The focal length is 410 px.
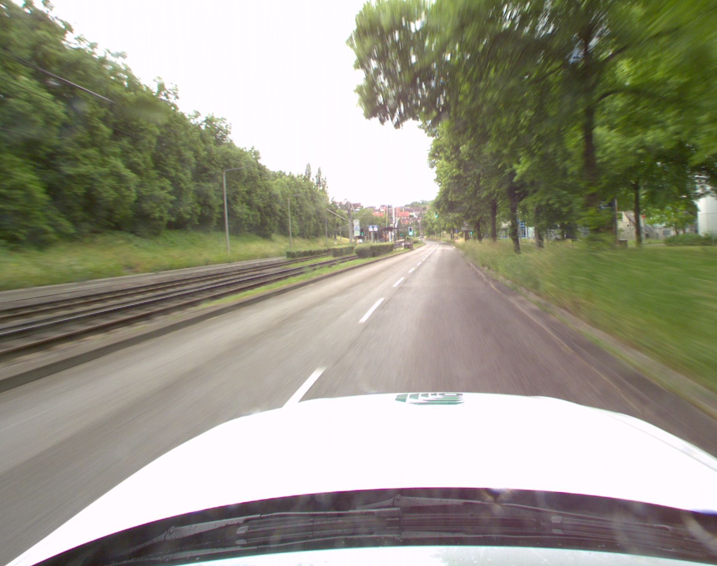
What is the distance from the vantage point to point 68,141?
33527 millimetres

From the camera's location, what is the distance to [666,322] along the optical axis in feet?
13.1

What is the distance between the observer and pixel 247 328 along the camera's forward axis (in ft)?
27.0

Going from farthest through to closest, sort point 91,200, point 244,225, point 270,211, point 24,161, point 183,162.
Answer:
point 270,211, point 244,225, point 183,162, point 91,200, point 24,161

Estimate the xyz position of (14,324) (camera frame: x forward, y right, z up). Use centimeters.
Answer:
(1161, -807, -88)

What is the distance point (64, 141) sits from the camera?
33.6 metres

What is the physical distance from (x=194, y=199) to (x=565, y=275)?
54.5 meters

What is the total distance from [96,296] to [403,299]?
1188 cm

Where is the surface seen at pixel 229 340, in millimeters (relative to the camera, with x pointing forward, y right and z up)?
(7257, -1985, -878)

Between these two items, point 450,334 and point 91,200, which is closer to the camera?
point 450,334

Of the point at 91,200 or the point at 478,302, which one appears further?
the point at 91,200

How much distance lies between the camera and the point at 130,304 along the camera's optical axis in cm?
1427

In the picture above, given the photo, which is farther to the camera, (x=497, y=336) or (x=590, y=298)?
(x=497, y=336)

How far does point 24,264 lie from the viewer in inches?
1051

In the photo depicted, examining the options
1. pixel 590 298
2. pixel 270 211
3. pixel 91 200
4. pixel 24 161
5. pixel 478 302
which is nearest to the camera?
pixel 590 298

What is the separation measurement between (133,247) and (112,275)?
28.4 feet

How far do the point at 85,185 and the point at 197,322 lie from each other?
30.4 m

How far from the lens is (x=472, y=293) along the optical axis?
11.8m

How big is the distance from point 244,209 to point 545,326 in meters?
62.5

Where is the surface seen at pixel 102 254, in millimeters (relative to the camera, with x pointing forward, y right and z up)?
(33984, -18410, 2331)

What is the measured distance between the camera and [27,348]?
8.85m

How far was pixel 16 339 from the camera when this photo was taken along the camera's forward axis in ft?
30.4

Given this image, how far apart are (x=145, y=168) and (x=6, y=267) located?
19173 millimetres
